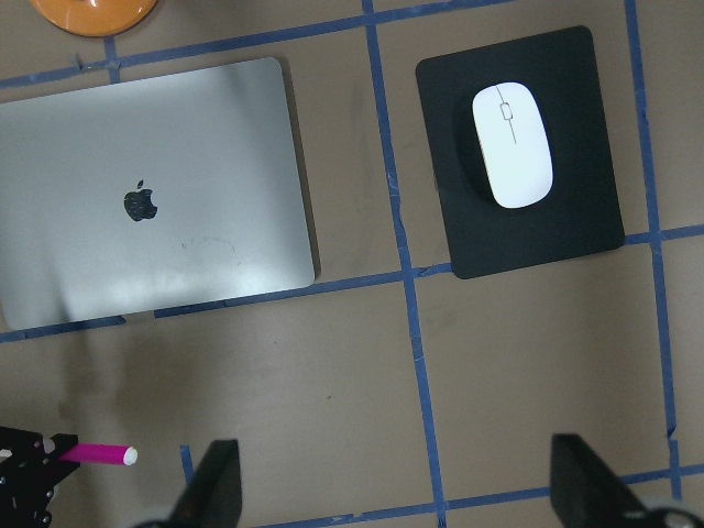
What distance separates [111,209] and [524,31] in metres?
0.420

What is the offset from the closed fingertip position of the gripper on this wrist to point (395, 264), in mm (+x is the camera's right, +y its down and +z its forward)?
(28, -57, 333)

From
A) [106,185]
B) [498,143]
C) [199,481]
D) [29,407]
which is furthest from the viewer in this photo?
[29,407]

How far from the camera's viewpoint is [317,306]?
49.9 centimetres

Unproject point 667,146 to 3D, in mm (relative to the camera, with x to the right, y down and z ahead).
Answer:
(293, -110, 478)

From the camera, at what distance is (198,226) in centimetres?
48.7

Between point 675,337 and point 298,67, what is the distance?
0.445 metres

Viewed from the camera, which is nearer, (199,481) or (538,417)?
(199,481)

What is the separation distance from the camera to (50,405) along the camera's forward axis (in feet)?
1.693

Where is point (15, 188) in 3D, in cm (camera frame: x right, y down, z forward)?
(-32.3, -7.2, 48.7)

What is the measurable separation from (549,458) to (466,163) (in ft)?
0.998

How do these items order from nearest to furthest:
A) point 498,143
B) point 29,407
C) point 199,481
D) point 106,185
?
1. point 199,481
2. point 498,143
3. point 106,185
4. point 29,407

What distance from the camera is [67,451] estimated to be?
0.423m

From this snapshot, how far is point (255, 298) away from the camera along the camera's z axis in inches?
19.66

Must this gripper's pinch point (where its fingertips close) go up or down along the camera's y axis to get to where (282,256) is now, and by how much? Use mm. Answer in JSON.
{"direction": "up", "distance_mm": 65}

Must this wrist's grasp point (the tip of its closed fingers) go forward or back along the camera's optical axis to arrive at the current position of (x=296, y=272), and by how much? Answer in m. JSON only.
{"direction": "forward", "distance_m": 0.329}

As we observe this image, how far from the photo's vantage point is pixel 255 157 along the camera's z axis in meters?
0.480

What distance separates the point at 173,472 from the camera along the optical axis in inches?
20.52

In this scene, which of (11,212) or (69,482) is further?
(69,482)

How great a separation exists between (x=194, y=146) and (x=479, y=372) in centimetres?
34.9

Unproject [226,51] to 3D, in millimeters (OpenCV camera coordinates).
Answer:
(-119, -198, 476)

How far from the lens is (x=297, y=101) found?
47.9 centimetres

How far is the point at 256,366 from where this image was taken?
507 millimetres

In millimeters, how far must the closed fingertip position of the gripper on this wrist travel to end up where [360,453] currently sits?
379

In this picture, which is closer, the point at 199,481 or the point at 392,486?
the point at 199,481

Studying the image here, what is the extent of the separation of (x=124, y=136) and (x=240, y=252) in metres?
0.152
